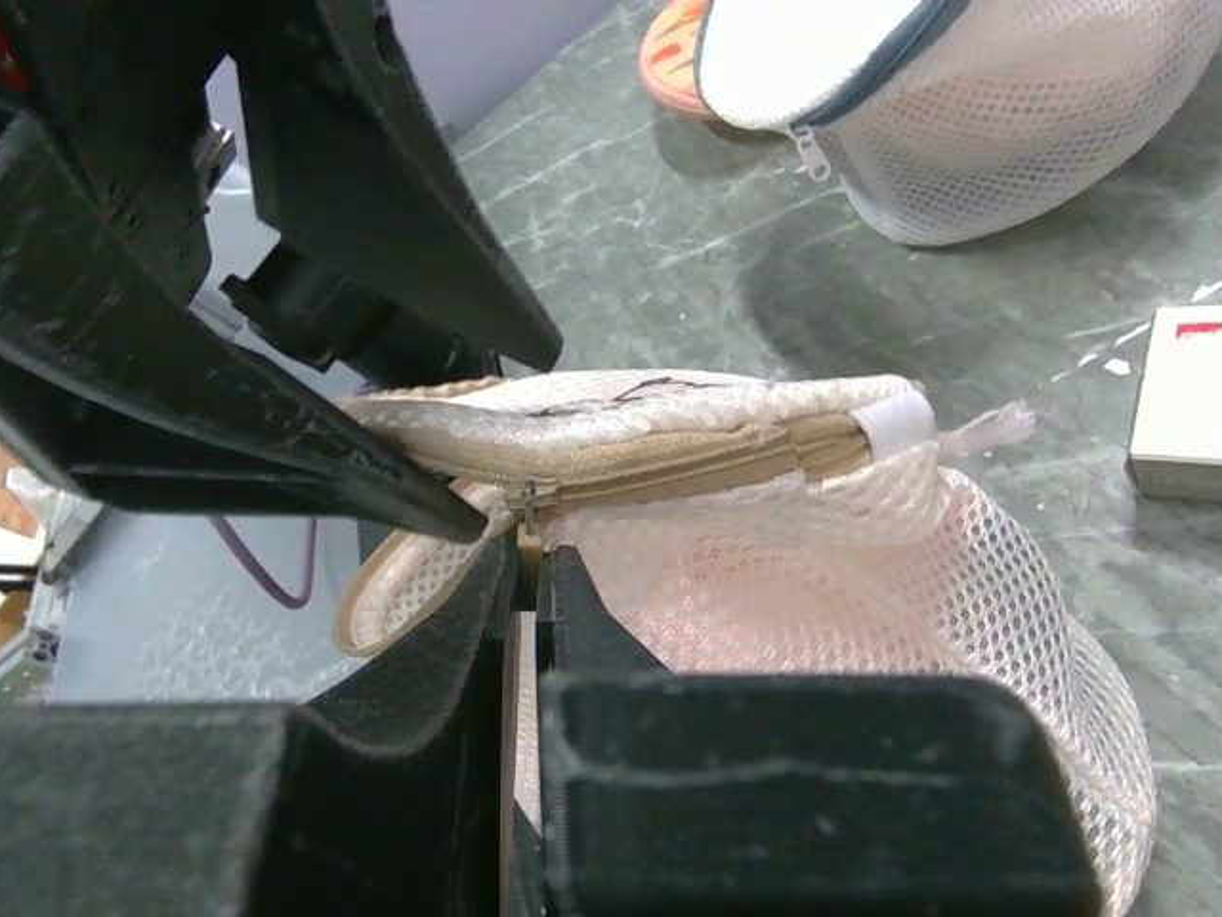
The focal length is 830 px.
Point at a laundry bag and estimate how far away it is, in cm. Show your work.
Pixel: (969, 104)
Endpoints: (732, 122), (1165, 122)
Span in the image = 1165 − 732 = 433 px
Actual span ≈ 15.7 cm
Depth = focal length × actual span / span in the image = 830 × 15.7 / 433 = 30.1 cm
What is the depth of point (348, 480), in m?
0.15
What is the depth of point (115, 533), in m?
0.77
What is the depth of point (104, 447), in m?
0.15
